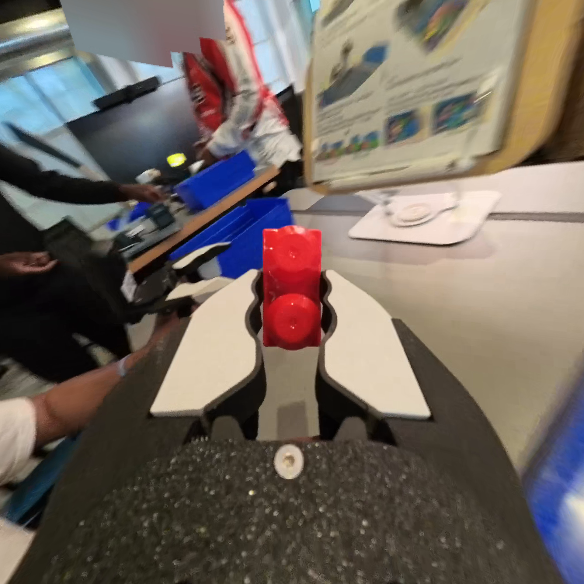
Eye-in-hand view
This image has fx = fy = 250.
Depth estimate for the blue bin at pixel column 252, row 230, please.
I'd estimate 55.0 centimeters.
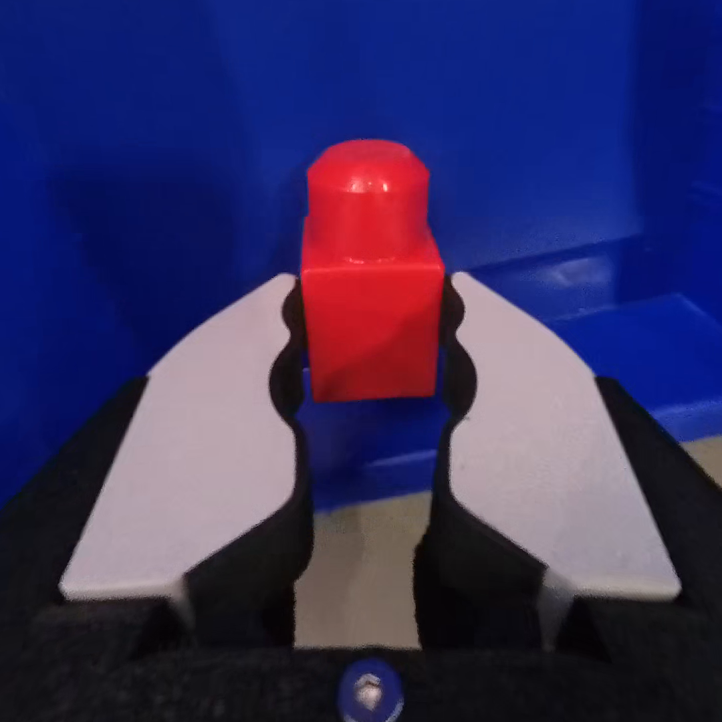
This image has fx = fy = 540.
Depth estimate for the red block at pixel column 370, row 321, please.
I'd estimate 12.1 centimeters.
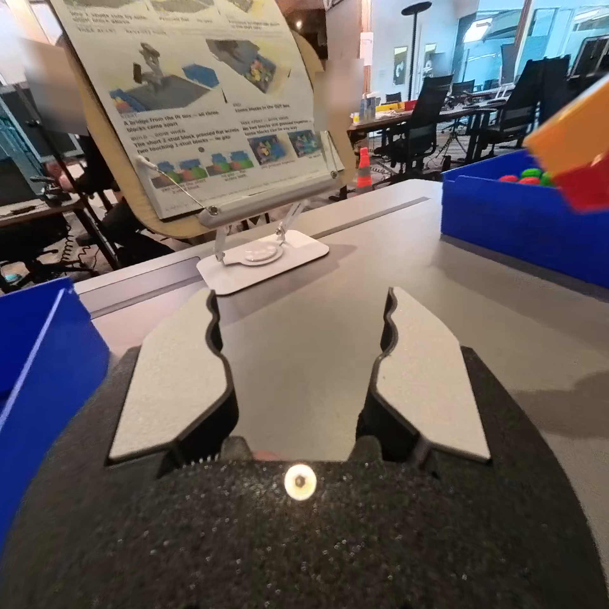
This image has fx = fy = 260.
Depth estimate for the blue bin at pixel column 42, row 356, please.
I'd estimate 18.7 centimeters.
